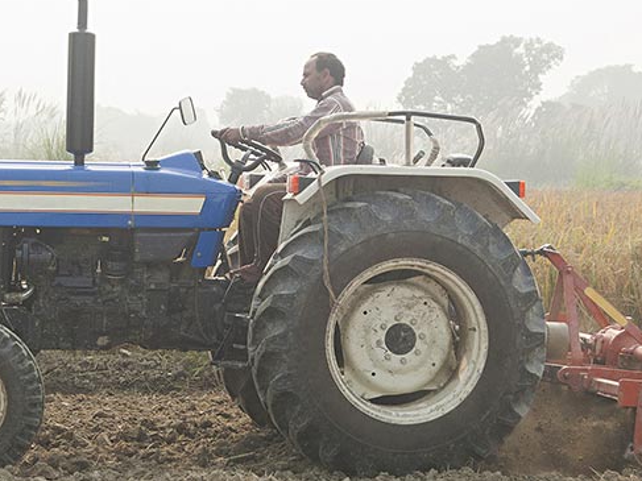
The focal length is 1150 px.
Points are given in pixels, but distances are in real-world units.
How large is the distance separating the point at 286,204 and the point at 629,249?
4370 millimetres

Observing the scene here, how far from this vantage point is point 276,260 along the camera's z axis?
15.6 ft

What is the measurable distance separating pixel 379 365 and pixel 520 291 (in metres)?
0.67

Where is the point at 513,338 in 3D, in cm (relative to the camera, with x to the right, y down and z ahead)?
(80, 40, 481)

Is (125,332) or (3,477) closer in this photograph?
(3,477)

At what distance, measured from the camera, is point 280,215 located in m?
5.22

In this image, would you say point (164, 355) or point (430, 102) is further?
point (430, 102)

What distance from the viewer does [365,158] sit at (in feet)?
18.5

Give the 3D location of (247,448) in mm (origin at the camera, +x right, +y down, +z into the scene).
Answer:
(-349, 984, 5428)

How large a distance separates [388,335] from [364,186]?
25.6 inches

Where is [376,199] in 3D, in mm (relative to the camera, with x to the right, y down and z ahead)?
(230, -170, 4823)

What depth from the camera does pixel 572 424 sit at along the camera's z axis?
5.37m

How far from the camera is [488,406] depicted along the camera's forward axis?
15.8 feet

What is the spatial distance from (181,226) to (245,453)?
3.58 ft

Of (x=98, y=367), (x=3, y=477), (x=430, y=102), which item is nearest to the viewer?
(x=3, y=477)

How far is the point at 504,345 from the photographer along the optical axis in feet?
15.8

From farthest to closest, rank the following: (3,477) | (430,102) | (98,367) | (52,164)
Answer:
(430,102), (98,367), (52,164), (3,477)

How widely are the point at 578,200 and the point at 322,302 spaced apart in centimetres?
979

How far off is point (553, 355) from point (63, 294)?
229cm

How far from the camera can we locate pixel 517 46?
170 ft

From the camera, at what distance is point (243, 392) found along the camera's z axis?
5797 millimetres

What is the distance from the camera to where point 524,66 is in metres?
52.3

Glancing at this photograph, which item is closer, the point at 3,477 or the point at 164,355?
the point at 3,477
